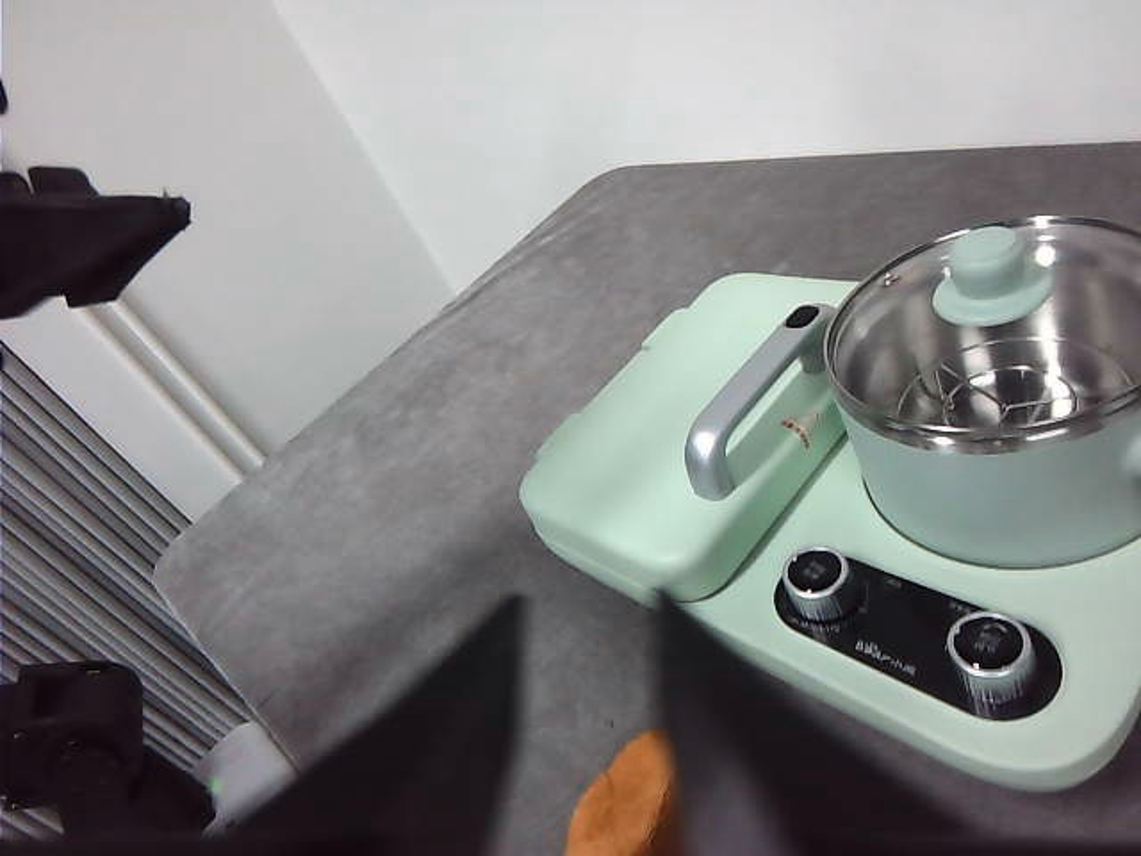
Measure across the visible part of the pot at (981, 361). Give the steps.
Physical size ≈ 15.0 cm
Edges: (912, 250), (912, 539)
Apparent size = 539 - 250 = 289 px
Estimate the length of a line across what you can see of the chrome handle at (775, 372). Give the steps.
Physical size ≈ 13.2 cm
Edges: (692, 483), (826, 305)
Apparent size = √((826 - 692)² + (483 - 305)²) = 223 px
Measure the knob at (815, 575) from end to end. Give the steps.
Physical size ≈ 3.7 cm
Edges: (804, 549), (835, 619)
Apparent size = √((835 - 804)² + (619 - 549)²) = 77 px
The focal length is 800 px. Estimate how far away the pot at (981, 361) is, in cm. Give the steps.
Distance from the camera = focal length · physical size / apparent size = 800 · 15.0 / 289 = 41.5 cm
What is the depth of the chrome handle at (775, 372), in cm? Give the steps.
Distance from the camera = focal length · physical size / apparent size = 800 · 13.2 / 223 = 47.4 cm
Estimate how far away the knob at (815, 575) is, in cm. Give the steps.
Distance from the camera = focal length · physical size / apparent size = 800 · 3.7 / 77 = 38.4 cm
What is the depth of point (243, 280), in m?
1.287
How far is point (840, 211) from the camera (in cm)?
78.3
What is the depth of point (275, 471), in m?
0.887
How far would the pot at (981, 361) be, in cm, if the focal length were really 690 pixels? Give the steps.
Distance from the camera = focal length · physical size / apparent size = 690 · 15.0 / 289 = 35.8 cm
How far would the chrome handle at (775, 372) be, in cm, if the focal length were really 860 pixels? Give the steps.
Distance from the camera = focal length · physical size / apparent size = 860 · 13.2 / 223 = 50.9 cm
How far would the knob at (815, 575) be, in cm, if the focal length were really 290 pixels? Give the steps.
Distance from the camera = focal length · physical size / apparent size = 290 · 3.7 / 77 = 13.9 cm
